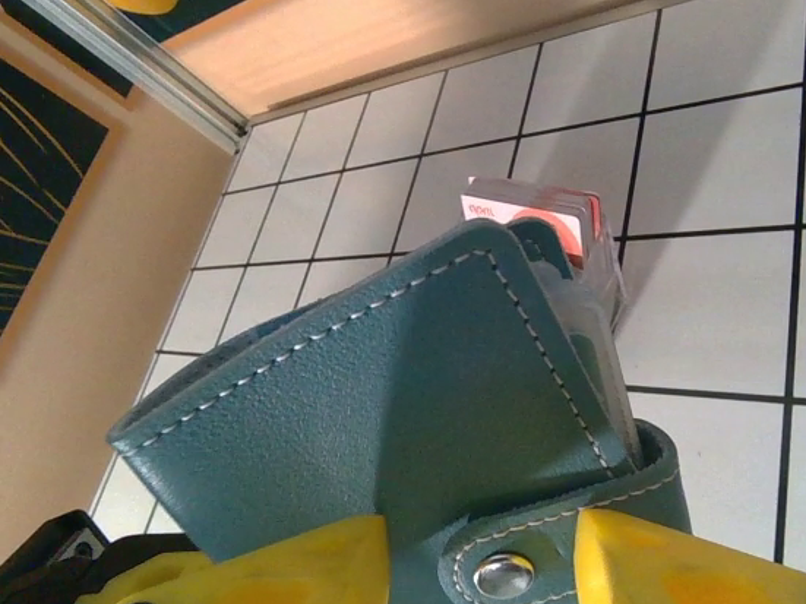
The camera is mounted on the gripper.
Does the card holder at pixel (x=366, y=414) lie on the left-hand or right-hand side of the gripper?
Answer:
left
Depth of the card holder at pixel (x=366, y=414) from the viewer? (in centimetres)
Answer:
8.1
